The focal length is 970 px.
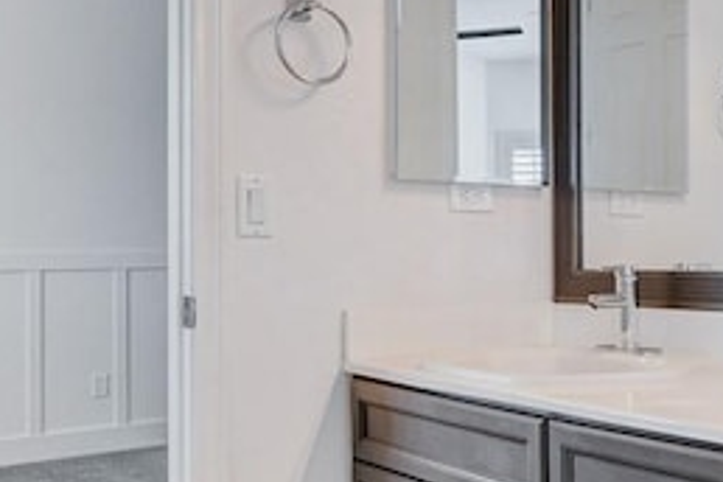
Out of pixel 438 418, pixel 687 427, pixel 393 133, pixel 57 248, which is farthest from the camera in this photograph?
pixel 57 248

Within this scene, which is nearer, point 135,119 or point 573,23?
point 573,23

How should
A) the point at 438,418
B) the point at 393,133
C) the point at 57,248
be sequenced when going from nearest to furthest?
1. the point at 438,418
2. the point at 393,133
3. the point at 57,248

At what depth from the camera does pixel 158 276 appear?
5.27 metres

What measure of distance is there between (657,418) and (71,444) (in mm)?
4186

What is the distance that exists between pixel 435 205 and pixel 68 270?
3329 millimetres

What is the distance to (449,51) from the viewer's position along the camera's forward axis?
216 cm

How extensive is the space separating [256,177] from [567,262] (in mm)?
776

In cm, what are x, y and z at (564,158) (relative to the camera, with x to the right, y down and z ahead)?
(49, -20, 225)

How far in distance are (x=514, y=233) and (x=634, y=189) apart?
0.30m

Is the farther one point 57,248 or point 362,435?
point 57,248

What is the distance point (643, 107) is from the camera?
83.7 inches

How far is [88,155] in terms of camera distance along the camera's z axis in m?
5.14

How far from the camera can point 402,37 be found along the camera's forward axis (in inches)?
82.3

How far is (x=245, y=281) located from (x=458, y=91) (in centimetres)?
66

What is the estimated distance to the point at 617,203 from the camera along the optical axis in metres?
2.16

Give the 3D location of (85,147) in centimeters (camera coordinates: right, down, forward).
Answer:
(-133, -47, 514)

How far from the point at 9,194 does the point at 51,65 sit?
0.66 metres

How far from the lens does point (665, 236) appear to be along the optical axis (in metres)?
2.06

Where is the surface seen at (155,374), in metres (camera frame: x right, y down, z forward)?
(-1.02, 0.69, 5.22)

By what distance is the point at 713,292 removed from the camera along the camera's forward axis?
6.33ft

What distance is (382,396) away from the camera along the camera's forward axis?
1.89 metres

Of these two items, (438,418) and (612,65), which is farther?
(612,65)
